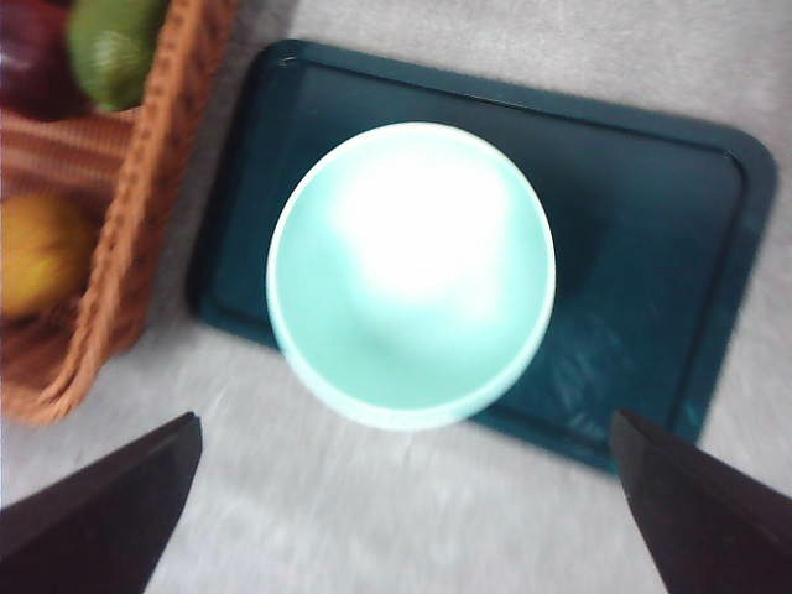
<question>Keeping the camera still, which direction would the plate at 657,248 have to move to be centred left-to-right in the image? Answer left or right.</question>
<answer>left</answer>
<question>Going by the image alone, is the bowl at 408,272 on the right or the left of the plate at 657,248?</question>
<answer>left</answer>
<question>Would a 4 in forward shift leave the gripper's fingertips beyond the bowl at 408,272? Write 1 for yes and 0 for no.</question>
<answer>0</answer>
